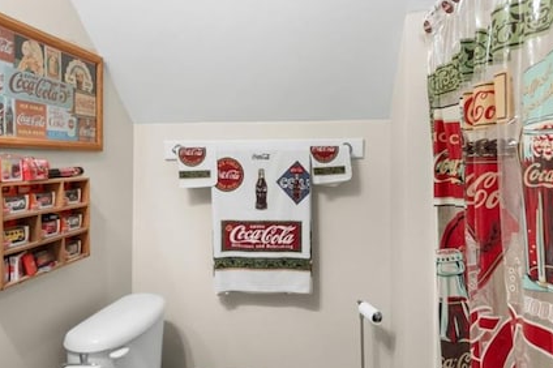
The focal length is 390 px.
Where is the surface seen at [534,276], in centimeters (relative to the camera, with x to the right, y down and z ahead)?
(45, 16, 67)

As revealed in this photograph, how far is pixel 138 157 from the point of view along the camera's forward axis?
1.99m

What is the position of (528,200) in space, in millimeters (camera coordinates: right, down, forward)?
(447, 30, 680)

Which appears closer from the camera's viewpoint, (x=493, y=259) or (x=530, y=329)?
(x=530, y=329)

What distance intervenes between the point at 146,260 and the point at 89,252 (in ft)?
1.60

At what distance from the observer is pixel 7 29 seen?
124 cm

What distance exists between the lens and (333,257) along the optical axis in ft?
6.22

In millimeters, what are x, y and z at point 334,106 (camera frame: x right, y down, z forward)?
(270, -356, 1816)

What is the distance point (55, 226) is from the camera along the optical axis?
134 centimetres

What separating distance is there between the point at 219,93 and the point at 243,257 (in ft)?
2.50

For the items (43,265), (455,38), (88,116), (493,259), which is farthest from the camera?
(88,116)

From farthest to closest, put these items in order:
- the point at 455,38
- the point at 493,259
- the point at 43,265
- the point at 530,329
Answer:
the point at 43,265 → the point at 455,38 → the point at 493,259 → the point at 530,329

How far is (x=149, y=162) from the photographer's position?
1.98m

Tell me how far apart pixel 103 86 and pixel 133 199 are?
561mm

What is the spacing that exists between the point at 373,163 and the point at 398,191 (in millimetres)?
264

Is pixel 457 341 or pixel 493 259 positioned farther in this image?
pixel 457 341

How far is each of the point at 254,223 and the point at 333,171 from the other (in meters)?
0.43

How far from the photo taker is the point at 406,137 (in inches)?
57.3

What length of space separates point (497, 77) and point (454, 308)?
68 centimetres

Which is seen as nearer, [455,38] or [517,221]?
[517,221]

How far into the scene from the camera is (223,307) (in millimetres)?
1944

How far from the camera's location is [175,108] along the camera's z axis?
1892mm

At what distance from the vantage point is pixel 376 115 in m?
1.84
